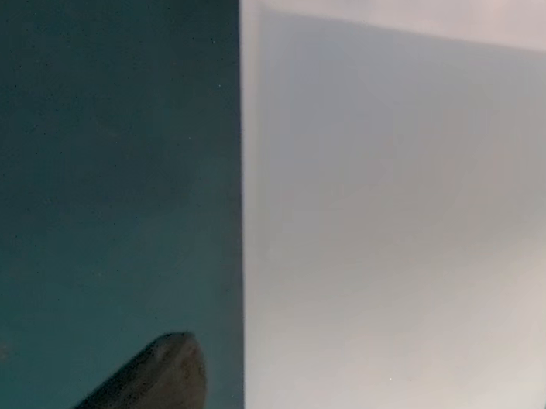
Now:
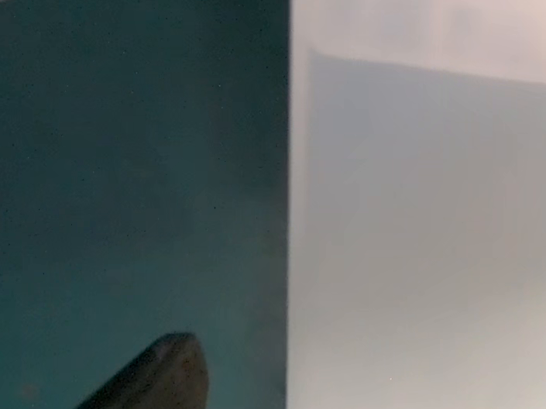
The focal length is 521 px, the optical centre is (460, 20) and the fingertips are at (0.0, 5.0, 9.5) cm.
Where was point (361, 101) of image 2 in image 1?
[312, 57]
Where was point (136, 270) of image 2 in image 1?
[104, 232]
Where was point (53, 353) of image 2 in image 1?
[25, 315]
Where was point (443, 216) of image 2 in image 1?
[395, 174]
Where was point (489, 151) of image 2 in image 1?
[438, 109]
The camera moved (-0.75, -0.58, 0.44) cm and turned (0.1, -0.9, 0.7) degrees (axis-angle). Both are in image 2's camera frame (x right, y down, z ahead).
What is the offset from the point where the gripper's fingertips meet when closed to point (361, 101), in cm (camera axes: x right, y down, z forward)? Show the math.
In image 1: (312, 57)
Lens distortion: small, but non-square pixels can throw off triangulation
Estimated depth ≈ 8.8 cm
Right of the camera = (x - centre x) * depth / focal length = (361 - 460) * 8.8 / 521 = -1.7 cm
Down from the camera = (y - centre y) * depth / focal length = (101 - 20) * 8.8 / 521 = 1.4 cm
From the fingertips = (right, down, depth) - fingertips = (-1.7, 1.4, 8.8) - (0.0, 5.0, 9.5) = (-1.7, -3.6, -0.7) cm
Between the fingers? no
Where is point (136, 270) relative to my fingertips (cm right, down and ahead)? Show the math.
In image 1: (104, 232)
Lens distortion: small
With the camera's turn undone = (104, 232) rotated by (-0.1, 0.9, -0.7) degrees = (118, 235)
Parallax in y = 235 - 270 = -35 px
Pixels from centre = 235 - 20 = 215 px
Depth = (focal length * move down - pixels from centre * move ahead) / parallax = (521 * (-0.58) - 215 * 0.44) / (-35) = (-302.18 - 94.6) / (-35) = -396.78 / (-35) = 11.3 cm
Right of the camera ≈ -7.0 cm
Down from the camera ≈ 5.1 cm
From the fingertips = (right, down, depth) - fingertips = (-7.0, 5.1, 11.3) - (0.0, 5.0, 9.5) = (-7.0, 0.1, 1.8) cm
Between the fingers? no
